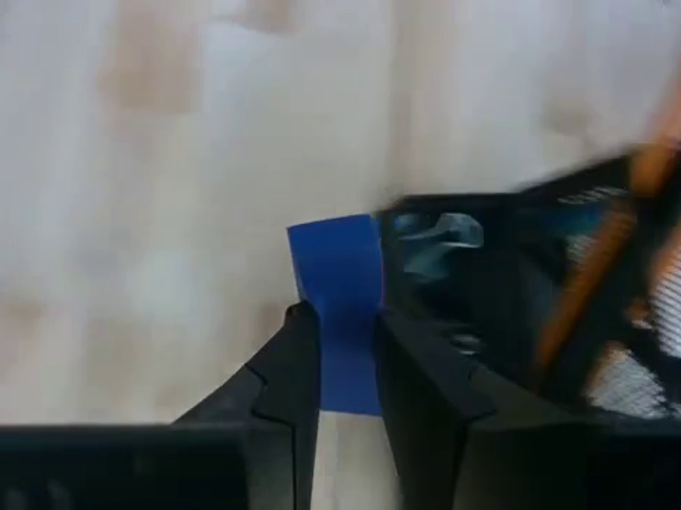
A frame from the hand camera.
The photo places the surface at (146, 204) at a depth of 20.1 centimetres.
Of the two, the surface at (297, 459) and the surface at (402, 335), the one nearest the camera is the surface at (297, 459).
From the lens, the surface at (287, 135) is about 22.2 centimetres away.
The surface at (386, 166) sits 23.4 centimetres from the camera.
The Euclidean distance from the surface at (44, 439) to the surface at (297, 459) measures 3.6 centimetres.
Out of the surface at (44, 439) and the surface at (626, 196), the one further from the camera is the surface at (626, 196).
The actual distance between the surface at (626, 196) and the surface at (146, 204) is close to 18.4 centimetres.
